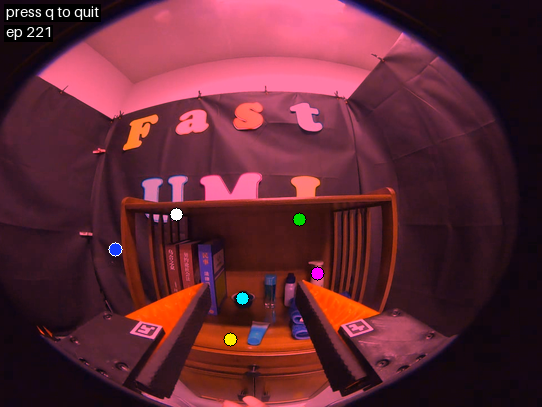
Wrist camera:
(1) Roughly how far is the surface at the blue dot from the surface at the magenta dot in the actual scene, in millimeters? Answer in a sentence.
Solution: The real-world distance between the surface at the blue dot and the surface at the magenta dot is approximately 1350 millimetres.
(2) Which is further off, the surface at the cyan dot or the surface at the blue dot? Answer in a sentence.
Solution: Of the surface at the cyan dot and the surface at the blue dot, the one with the larger depth is the surface at the blue dot.
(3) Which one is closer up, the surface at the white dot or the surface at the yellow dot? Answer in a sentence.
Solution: Of the surface at the white dot and the surface at the yellow dot, the lower depth value goes to the surface at the yellow dot.
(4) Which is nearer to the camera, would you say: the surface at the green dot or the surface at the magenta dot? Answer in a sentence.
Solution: Of the two, the surface at the green dot and the surface at the magenta dot, the one nearest the camera is the surface at the magenta dot.
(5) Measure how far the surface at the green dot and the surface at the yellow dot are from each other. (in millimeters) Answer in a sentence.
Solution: Measured point to point, the surface at the green dot and the surface at the yellow dot are 515 millimetres apart.
